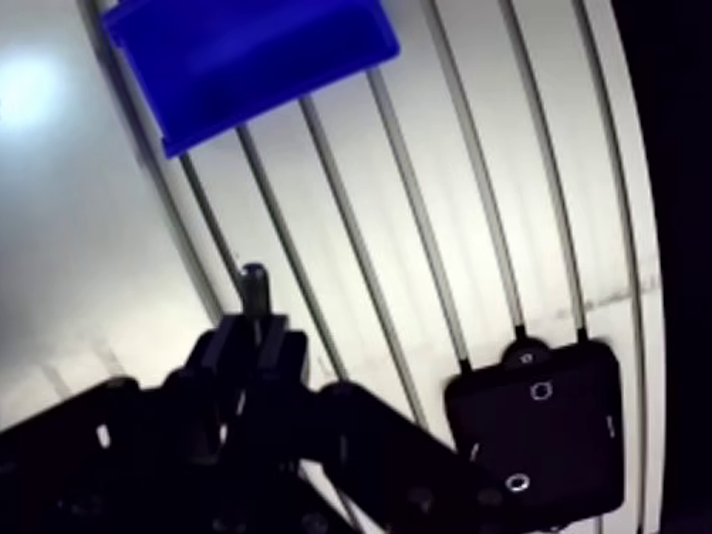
In this image, the depth of the tray at pixel x=566, y=435 is roughly eighteen inches.
The point at x=586, y=158 appears at a camera distance of fourteen inches.
The distance of the tray at pixel x=566, y=435 from the point at x=441, y=232 is about nine inches.
Relative to the point at x=493, y=57, the point at x=441, y=232 is further back by two inches.
Out of the point at x=500, y=449 and the point at x=137, y=185, the one further from the camera is the point at x=500, y=449.
The 3D distance between the point at x=493, y=57 and the point at x=137, y=185 comes to eleven inches.
Taking depth into account, the point at x=155, y=156 and the point at x=586, y=158 are twelve inches apart.
